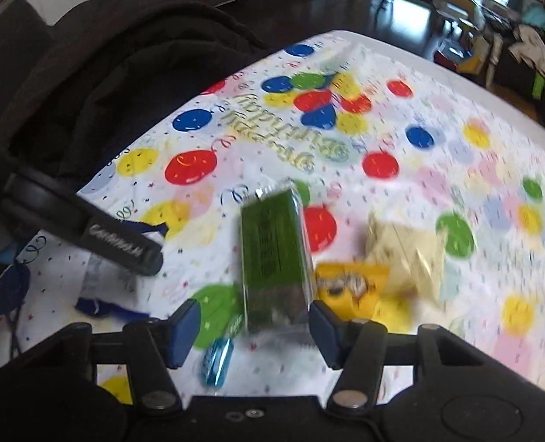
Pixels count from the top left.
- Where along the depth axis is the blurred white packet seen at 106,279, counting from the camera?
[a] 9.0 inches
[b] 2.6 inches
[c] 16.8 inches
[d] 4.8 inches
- a
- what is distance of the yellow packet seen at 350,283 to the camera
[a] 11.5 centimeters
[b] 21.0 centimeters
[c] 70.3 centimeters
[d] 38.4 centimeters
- b
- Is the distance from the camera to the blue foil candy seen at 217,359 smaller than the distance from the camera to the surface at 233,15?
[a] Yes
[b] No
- a
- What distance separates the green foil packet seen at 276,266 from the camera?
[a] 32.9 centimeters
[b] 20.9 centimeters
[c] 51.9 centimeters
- b
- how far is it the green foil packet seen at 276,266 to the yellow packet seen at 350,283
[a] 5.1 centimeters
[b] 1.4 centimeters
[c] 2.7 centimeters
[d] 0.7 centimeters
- a
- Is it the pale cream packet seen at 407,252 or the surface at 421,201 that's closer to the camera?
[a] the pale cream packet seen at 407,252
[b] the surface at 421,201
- a
